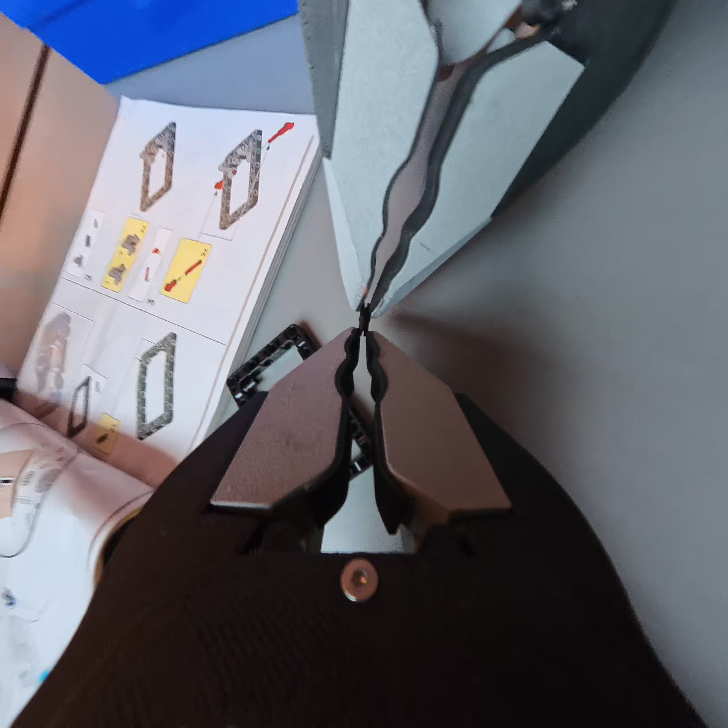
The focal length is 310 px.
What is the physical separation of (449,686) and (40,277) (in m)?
0.390

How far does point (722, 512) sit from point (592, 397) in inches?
2.20

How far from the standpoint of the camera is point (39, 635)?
17.0 centimetres

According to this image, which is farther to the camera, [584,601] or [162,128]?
[162,128]

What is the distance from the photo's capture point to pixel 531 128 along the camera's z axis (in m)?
0.091

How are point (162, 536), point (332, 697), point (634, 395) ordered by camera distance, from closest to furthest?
point (332, 697), point (162, 536), point (634, 395)

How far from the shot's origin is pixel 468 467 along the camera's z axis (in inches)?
2.87

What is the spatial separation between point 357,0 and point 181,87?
256mm

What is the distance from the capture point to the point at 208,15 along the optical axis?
217mm

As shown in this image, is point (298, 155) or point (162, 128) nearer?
point (298, 155)

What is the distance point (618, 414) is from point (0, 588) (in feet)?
1.106

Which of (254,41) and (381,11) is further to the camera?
(254,41)

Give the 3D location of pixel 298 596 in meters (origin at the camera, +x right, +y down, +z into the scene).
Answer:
(-0.010, 0.036, 0.048)

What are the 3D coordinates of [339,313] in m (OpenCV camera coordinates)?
(-0.014, -0.028, 0.175)

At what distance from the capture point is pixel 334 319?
0.175 meters

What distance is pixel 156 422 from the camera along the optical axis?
0.198 m

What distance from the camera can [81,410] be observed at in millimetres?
219

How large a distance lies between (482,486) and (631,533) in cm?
10.2

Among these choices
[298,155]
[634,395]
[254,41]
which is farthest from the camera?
[254,41]

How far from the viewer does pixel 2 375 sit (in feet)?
0.794

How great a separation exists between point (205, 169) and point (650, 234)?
0.861 feet

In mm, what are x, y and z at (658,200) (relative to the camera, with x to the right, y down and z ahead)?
(127, -70, 134)

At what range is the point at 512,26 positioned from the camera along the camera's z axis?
91mm
